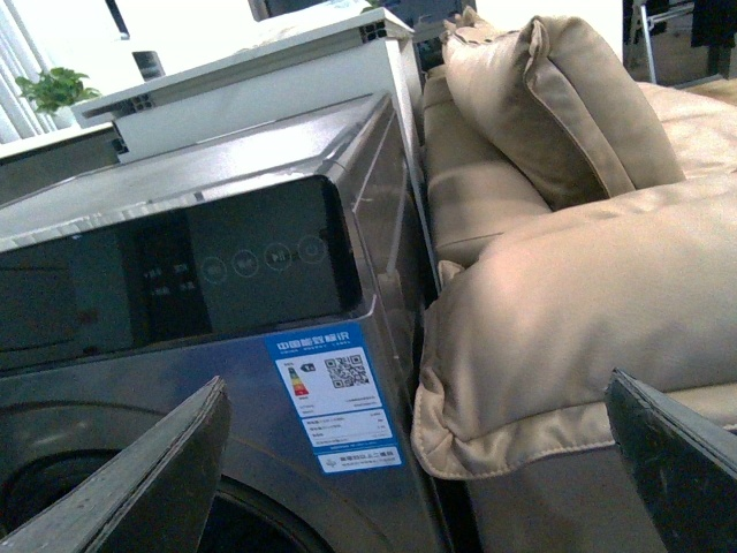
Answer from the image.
The depth at the spot at pixel x=577, y=376 is 0.326 m.
The camera sees the blue label seen at x=336, y=396 at a depth of 0.328 m.
Measured in 3D, the distance from the spot at pixel x=476, y=402 to the spot at pixel x=395, y=37 is 0.706 m.
Of the spot at pixel x=476, y=402 and the spot at pixel x=555, y=93, the more distant from the viewpoint is the spot at pixel x=555, y=93.
The straight-line distance between the spot at pixel x=577, y=376 and the blue label seen at x=336, y=396 is 0.173 m.
The depth at the spot at pixel x=340, y=517 is 0.406 m.
The camera sees the spot at pixel x=395, y=37 at a depth of 0.812 m.
Straight-line distance, the spot at pixel x=74, y=239 to the spot at pixel x=555, y=93: 0.503 m.
